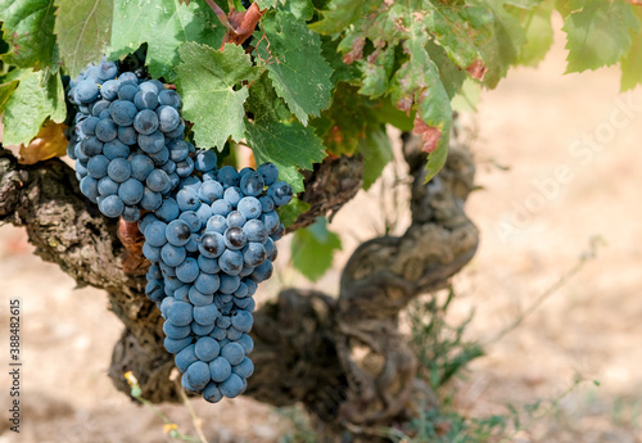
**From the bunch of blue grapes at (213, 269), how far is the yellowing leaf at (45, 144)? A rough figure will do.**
about 8 in

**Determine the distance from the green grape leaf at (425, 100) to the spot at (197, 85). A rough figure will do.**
about 6 in

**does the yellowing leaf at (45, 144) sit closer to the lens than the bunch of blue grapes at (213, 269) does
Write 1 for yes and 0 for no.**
0

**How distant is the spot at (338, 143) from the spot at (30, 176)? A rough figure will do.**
about 9 in

